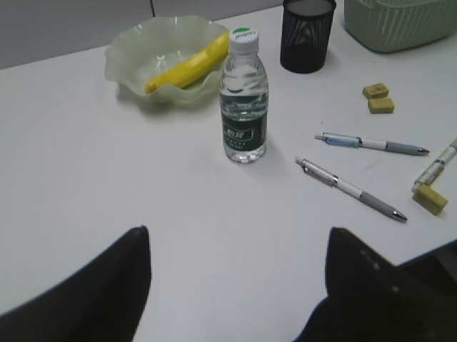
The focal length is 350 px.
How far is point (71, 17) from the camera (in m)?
0.614
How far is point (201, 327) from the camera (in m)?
0.331
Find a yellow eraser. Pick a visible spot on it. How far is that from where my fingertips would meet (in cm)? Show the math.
Where the fingertips would meet: at (235, 249), depth ≈ 12.0 cm
Yellow eraser: at (429, 199), depth ≈ 39.7 cm
Forward = object depth - fingertip depth = 39.7 - 12.0 = 27.7 cm
Right of the fingertips ≈ 22.3 cm
Down from the fingertips ≈ 1.5 cm
Total distance = √(forward² + right² + down²) = √(27.7² + 22.3² + 1.5²) = 35.6 cm
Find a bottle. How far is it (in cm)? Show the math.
Pixel: (245, 81)
Opposite edges: (220, 95), (268, 95)
Size in pixels = 268 - 220 = 48 px
Actual size ≈ 5.3 cm
Depth = focal length · actual size / size in pixels = 350 · 5.3 / 48 = 38.6 cm
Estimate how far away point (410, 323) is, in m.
0.067
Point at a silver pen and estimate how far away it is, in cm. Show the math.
Pixel: (310, 167)
Opposite edges: (295, 160), (406, 220)
Size in pixels = √((406 - 295)² + (220 - 160)²) = 126 px
Actual size ≈ 14.5 cm
Depth = focal length · actual size / size in pixels = 350 · 14.5 / 126 = 40.3 cm
